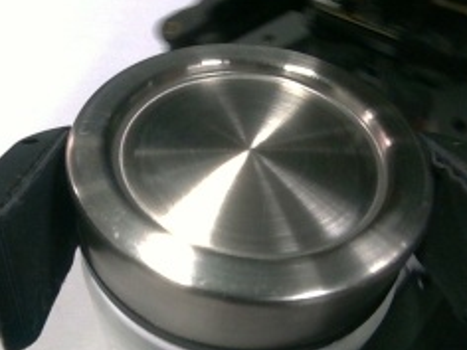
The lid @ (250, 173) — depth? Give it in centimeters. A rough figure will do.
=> 8
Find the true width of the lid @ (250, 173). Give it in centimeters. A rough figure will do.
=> 6
